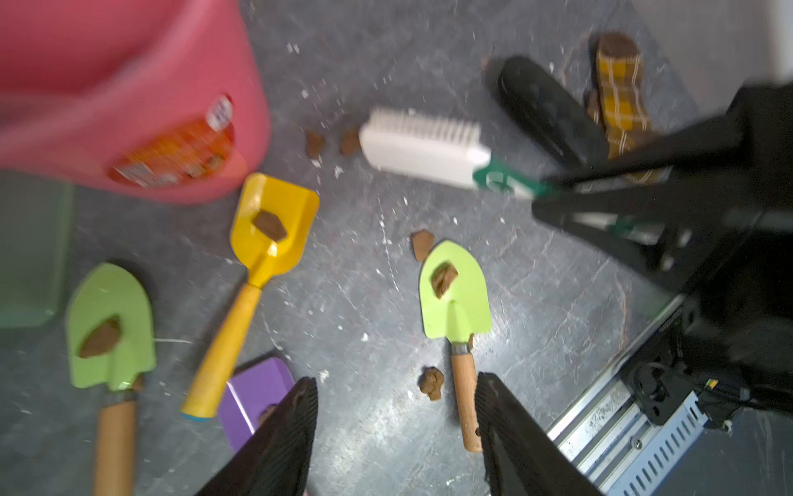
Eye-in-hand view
The lime-green hand trowel near <455, 315> — depth?
a) 29 cm
b) 51 cm
a) 29 cm
Which way should the end effector shift to line up with the lime-green hand trowel near <455, 315>, left or right?
a) left
b) right
b) right
